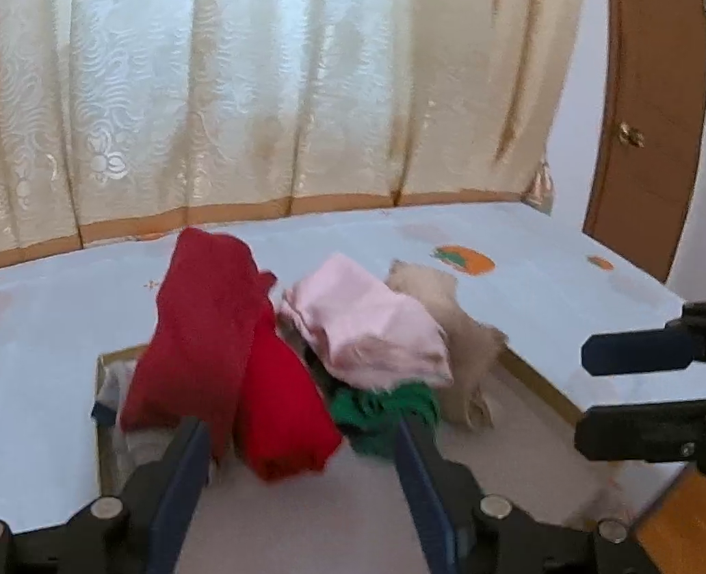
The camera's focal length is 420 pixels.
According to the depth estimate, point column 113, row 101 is 42.0cm from the camera.
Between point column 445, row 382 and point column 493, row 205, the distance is 59.6cm.
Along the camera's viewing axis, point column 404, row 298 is 29.1cm out.
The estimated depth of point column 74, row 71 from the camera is 37.4cm.
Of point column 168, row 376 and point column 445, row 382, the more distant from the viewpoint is point column 445, row 382.
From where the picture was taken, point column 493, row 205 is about 76.7cm away.
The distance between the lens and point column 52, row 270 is 44.5cm.
